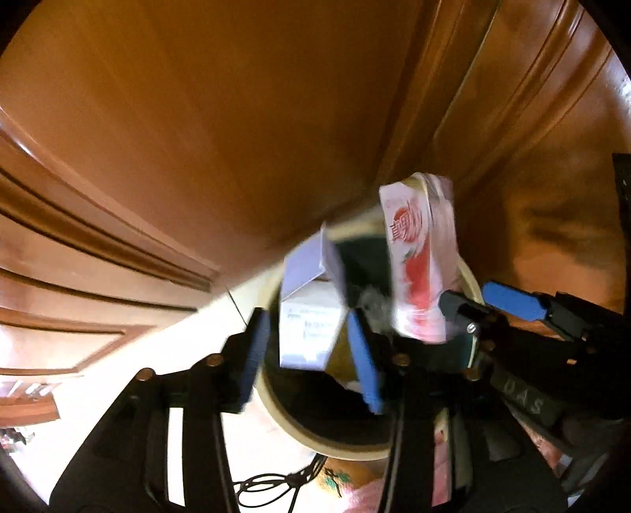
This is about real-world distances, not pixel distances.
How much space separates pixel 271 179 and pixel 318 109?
76mm

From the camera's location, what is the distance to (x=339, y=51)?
10.8 cm

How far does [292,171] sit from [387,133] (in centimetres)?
11.5

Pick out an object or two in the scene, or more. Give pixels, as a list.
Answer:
- black cable (272, 482)
- pink carton (422, 268)

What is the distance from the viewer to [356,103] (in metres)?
0.16

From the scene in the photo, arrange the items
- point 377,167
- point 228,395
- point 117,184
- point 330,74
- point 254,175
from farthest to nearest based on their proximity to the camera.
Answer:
point 377,167, point 254,175, point 330,74, point 117,184, point 228,395

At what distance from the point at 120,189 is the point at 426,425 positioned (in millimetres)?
174

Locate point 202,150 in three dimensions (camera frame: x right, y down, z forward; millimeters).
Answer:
(-65, -60, 130)

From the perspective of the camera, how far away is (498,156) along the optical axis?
7.46 inches

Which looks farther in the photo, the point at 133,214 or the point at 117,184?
the point at 133,214

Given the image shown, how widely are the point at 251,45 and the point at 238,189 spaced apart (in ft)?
0.39

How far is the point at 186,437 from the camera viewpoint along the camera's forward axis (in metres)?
0.04

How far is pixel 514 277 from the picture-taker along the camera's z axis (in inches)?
9.03

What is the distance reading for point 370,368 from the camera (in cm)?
7.7

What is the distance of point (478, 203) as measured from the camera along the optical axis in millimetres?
256

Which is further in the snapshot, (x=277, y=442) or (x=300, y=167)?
(x=277, y=442)

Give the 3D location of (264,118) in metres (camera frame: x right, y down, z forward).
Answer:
(-0.028, -0.081, 0.135)

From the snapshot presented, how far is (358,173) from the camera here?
0.30 metres
